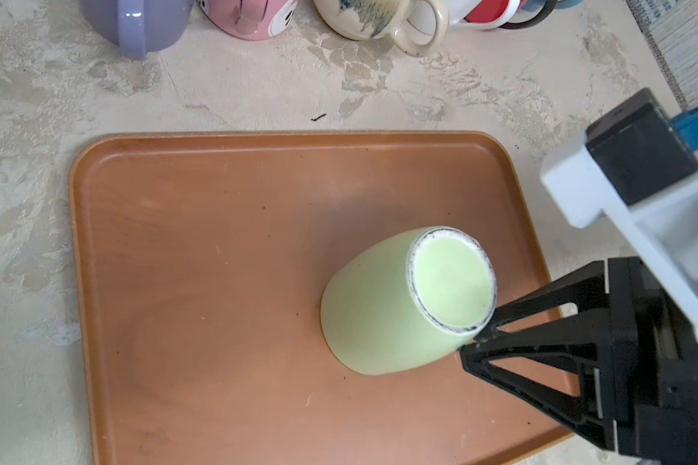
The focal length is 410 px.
(1) With the pale green mug as the fixed target, is the tray at 206,423 moved down or up in the image?
Solution: up
(2) For a robot that picked up the tray at 206,423, which way would it carry it to reach the pale green mug, left or right in the frame?
Solution: right
